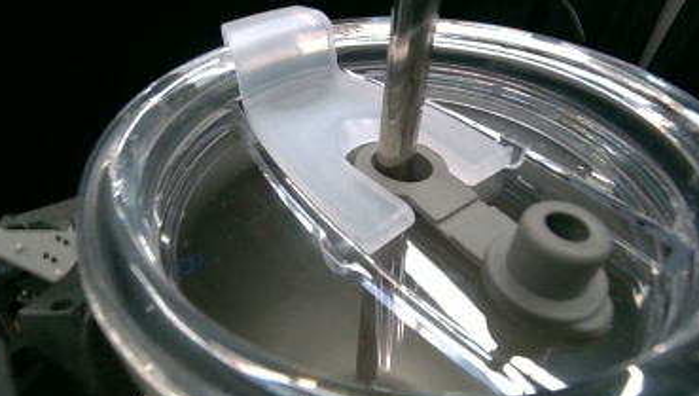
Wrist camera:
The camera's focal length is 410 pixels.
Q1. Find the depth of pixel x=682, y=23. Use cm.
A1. Its depth is about 161.2cm.

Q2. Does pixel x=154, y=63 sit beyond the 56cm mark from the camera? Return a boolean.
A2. true

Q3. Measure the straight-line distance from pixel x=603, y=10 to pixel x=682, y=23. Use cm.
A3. It comes to 32.4cm.

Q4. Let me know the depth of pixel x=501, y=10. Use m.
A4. I'd say 1.472m.

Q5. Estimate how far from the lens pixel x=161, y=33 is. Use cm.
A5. Close to 125.0cm.

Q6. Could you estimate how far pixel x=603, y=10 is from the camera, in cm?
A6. 160.0cm, roughly.

